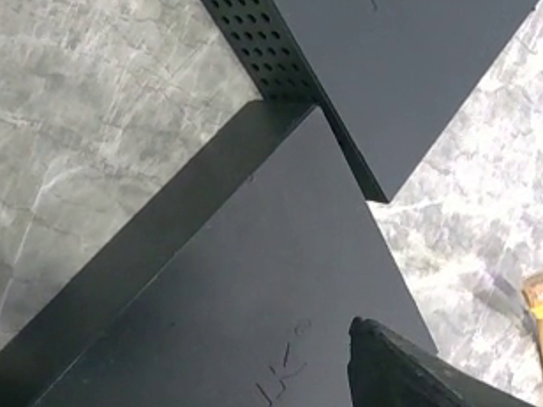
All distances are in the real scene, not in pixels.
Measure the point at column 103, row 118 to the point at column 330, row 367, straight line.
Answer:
Close to 8.9 cm.
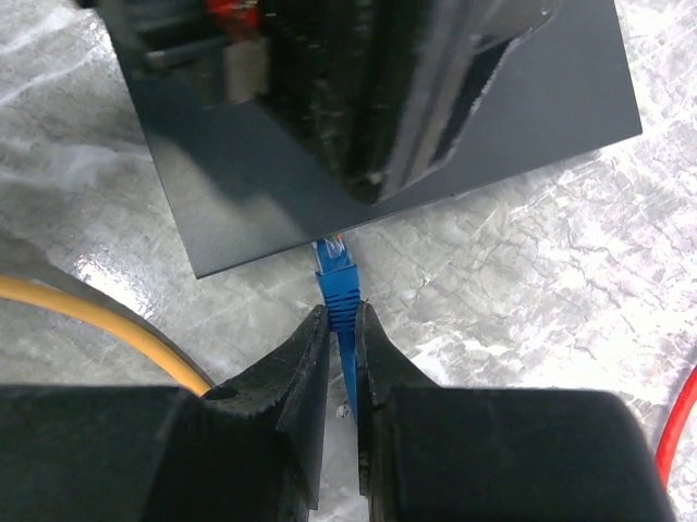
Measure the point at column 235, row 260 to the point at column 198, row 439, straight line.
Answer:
Close to 10.4 cm.
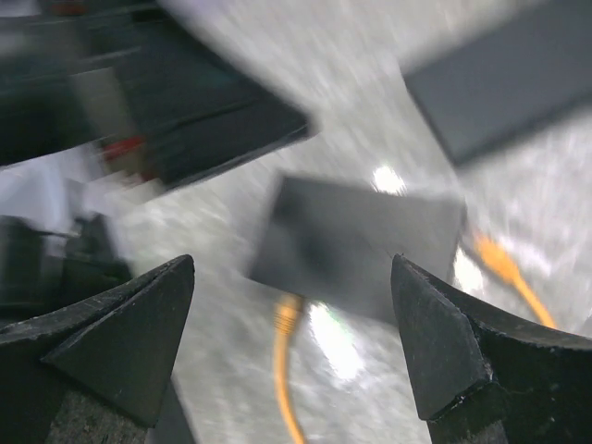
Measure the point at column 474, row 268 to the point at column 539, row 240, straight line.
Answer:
Close to 4.8 cm.
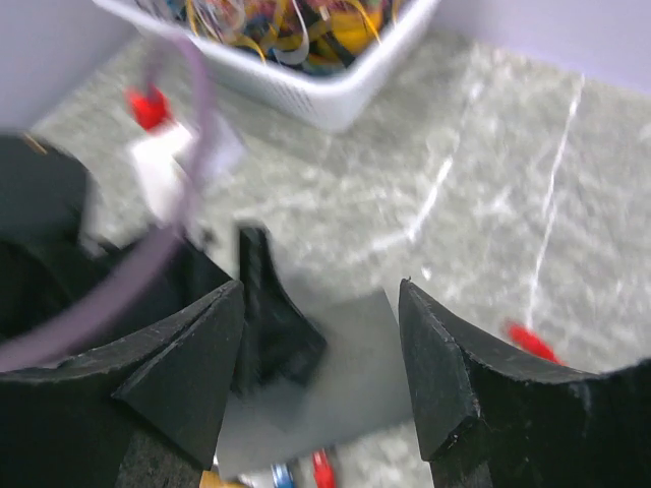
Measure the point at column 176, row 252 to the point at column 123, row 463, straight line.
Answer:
Close to 16.7 cm.
